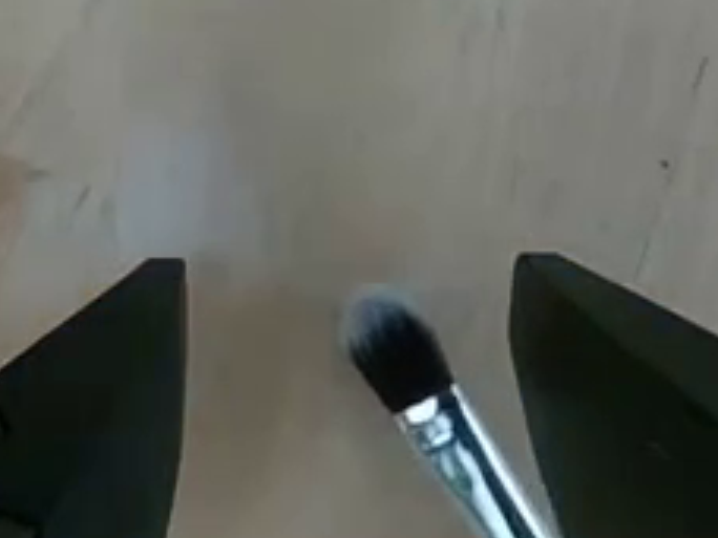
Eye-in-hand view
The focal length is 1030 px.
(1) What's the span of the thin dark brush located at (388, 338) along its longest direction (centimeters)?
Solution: 1.4 cm.
